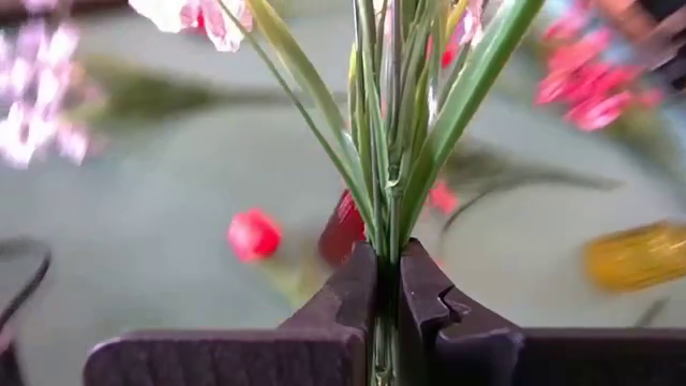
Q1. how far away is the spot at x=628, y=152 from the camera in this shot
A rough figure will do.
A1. about 51 cm

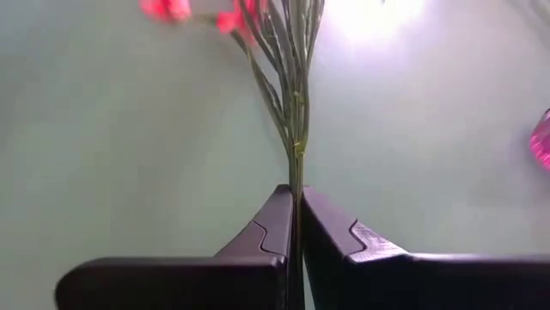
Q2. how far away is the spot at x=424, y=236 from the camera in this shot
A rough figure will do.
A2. about 16 cm

